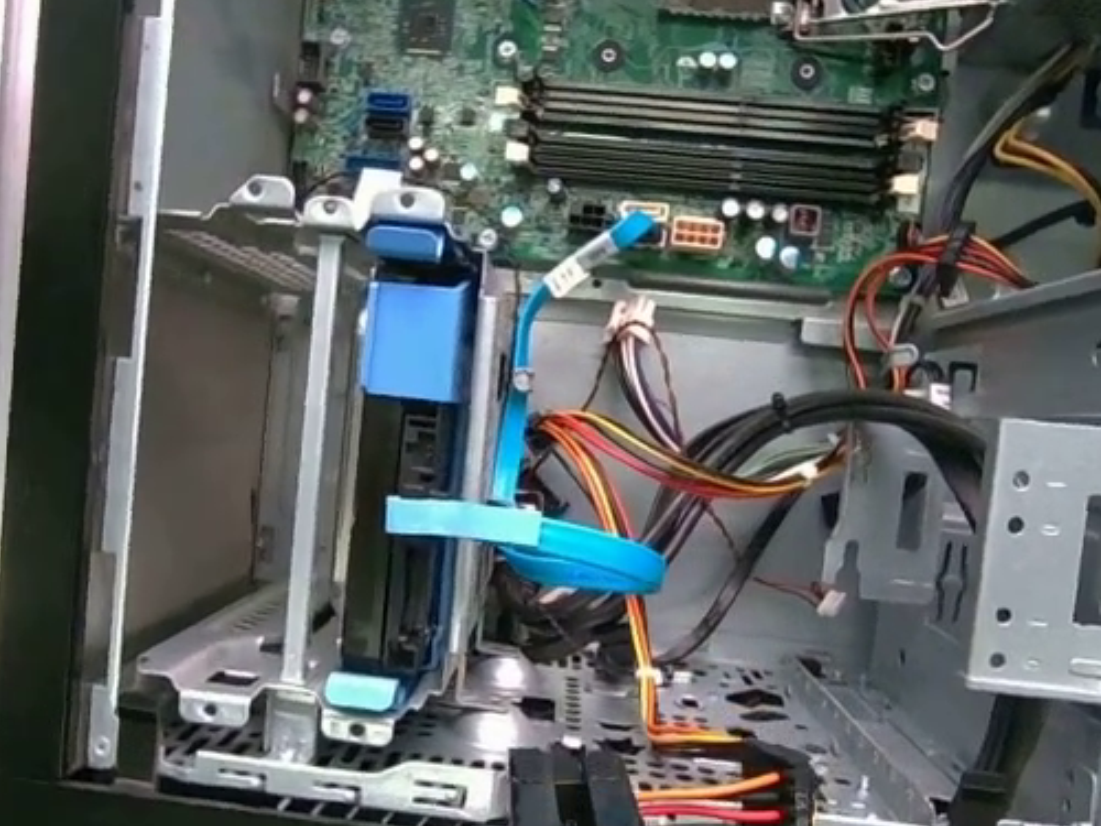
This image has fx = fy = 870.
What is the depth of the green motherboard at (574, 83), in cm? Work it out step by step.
Actual span ≈ 23.8 cm
Edge pixels: (302, 63), (936, 111)
Apparent span = √((936 - 302)² + (111 - 63)²) = 636 px
Depth = focal length · actual span / apparent span = 870 · 23.8 / 636 = 32.6 cm
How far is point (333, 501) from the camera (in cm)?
21.3
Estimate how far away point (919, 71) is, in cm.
32.4
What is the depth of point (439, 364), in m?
0.20
